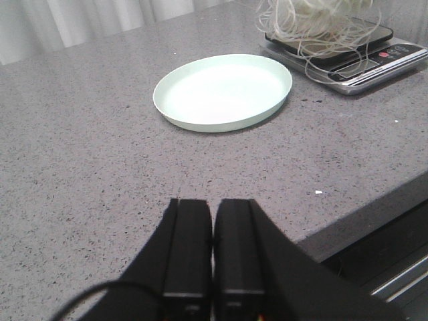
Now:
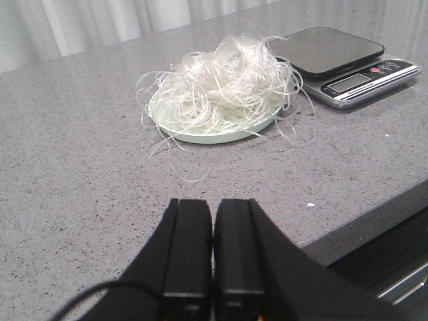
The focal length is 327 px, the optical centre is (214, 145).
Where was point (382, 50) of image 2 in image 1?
[390, 34]
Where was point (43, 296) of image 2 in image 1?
[52, 285]
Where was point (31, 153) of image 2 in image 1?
[37, 144]
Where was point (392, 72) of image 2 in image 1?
[402, 56]
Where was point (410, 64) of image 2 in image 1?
[420, 48]
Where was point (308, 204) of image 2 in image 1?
[316, 191]
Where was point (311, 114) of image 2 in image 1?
[318, 100]
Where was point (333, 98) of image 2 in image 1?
[340, 84]
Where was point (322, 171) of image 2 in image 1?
[329, 158]
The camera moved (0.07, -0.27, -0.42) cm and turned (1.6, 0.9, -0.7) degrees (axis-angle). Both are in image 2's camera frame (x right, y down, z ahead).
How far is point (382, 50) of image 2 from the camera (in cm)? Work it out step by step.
In image 1: (390, 34)
Lens distortion: small
With the camera's turn undone = (390, 34) rotated by (-1.6, -0.9, 0.7) degrees = (383, 47)
Shift in y = 47 - 50 = -3 px, too small to triangulate
Depth by eye ≈ 46.3 cm
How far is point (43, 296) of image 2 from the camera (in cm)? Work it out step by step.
In image 1: (52, 285)
Lens distortion: small
With the camera's turn undone = (52, 285) rotated by (-1.6, -0.9, 0.7) degrees = (42, 295)
Shift in x = 42 - 43 = -1 px, too small to triangulate
Depth by eye ≈ 25.7 cm
